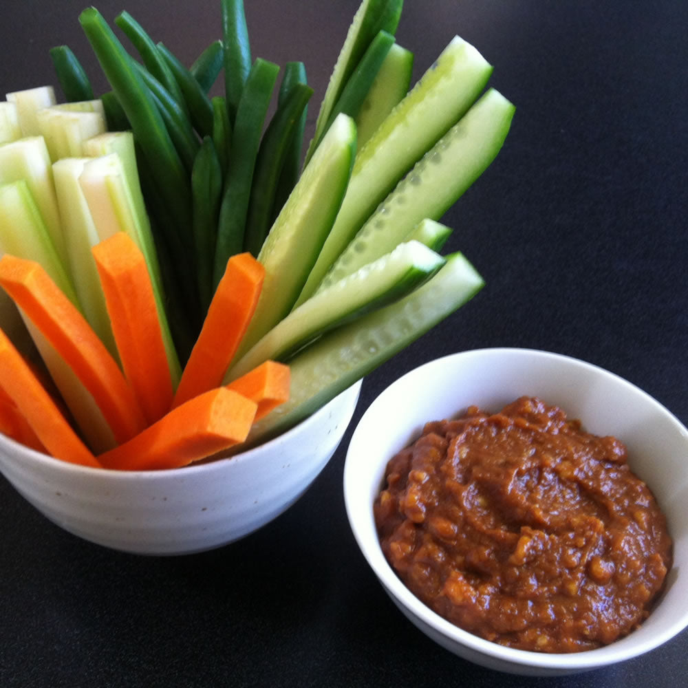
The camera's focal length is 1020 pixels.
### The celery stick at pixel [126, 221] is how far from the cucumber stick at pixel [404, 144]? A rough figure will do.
around 80 millimetres

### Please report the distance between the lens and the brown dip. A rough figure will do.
around 289 millimetres

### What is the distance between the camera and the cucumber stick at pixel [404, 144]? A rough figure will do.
around 289 millimetres

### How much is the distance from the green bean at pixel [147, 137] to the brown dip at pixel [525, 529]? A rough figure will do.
around 155 millimetres

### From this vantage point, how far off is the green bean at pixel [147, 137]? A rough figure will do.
around 294 millimetres

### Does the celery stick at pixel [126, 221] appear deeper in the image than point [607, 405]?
no

